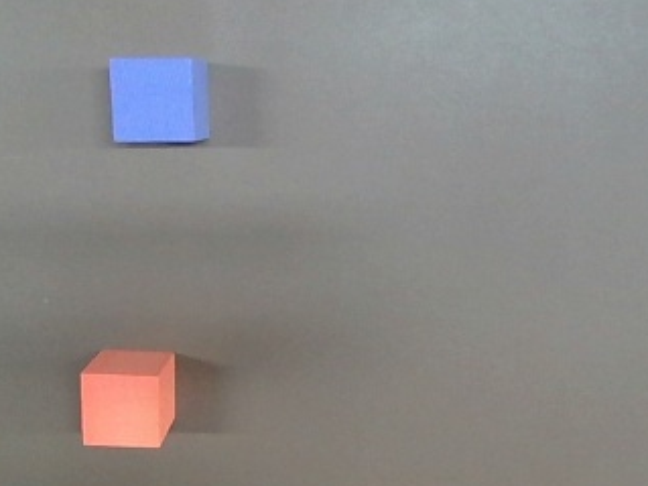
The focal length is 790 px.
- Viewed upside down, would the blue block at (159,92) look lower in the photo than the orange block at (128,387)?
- yes
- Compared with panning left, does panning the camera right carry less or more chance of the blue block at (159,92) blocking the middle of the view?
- less
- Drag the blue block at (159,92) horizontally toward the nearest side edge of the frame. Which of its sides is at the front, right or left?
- left
